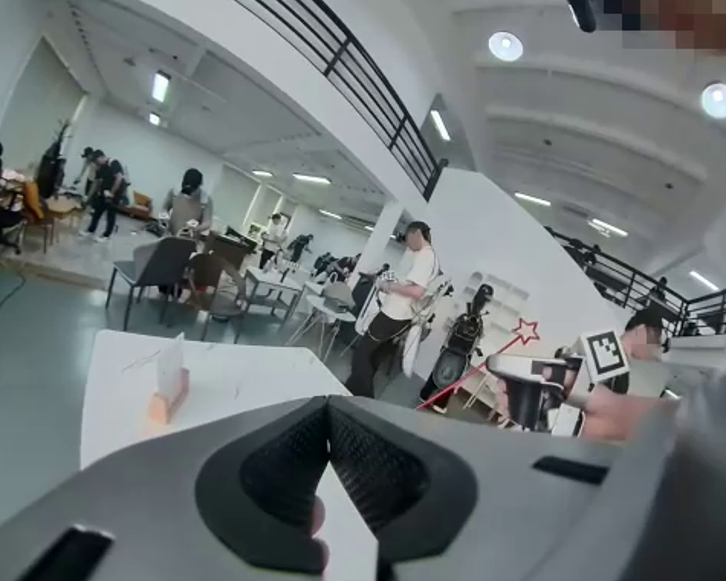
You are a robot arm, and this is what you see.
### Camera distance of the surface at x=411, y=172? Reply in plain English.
The range from the camera to the surface at x=411, y=172 is 13.2 feet.

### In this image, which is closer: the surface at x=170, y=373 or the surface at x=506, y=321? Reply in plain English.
Of the surface at x=506, y=321 and the surface at x=170, y=373, the one nearer the lens is the surface at x=170, y=373.

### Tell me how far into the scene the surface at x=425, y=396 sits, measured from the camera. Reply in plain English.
In camera coordinates, the surface at x=425, y=396 has a depth of 9.6 feet.

